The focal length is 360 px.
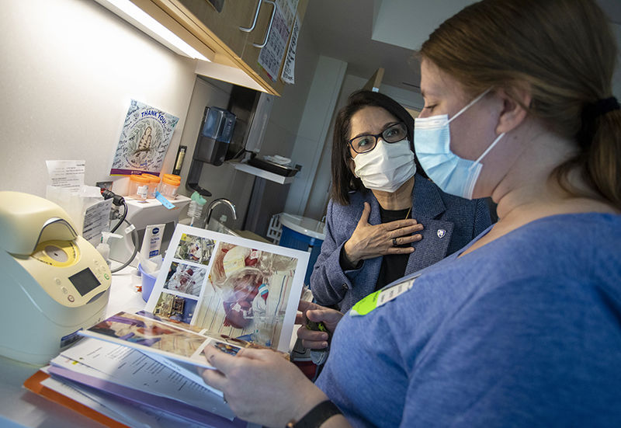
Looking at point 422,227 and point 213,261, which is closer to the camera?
point 213,261

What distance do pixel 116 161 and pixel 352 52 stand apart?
286 cm

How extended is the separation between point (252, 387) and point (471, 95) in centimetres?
56

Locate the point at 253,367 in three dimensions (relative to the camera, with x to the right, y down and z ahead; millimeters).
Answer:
(-89, 238, 559)

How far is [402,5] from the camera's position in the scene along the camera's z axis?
9.14ft

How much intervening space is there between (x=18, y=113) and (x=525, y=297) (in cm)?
105

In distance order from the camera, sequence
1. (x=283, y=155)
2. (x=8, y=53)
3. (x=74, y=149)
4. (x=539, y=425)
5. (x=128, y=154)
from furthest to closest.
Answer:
(x=283, y=155)
(x=128, y=154)
(x=74, y=149)
(x=8, y=53)
(x=539, y=425)

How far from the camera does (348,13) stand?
262 centimetres

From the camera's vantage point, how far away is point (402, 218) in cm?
129

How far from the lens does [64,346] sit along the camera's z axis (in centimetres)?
68

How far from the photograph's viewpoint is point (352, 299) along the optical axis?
1234 mm

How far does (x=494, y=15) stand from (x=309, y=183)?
362 centimetres

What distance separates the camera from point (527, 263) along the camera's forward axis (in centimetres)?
39

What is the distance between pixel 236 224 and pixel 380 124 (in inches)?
76.7

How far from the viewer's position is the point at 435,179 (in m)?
0.69

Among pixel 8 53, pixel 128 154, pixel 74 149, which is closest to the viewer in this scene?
pixel 8 53

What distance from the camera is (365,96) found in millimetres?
1312

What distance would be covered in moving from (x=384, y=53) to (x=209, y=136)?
2156 mm

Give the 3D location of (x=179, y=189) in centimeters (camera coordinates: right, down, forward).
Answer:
(-62, -11, 171)

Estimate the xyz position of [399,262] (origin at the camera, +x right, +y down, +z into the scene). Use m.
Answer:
(0.30, 0.16, 1.22)

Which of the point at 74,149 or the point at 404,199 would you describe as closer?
the point at 74,149

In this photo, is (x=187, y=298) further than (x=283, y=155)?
No

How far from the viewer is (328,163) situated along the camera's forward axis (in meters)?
4.22
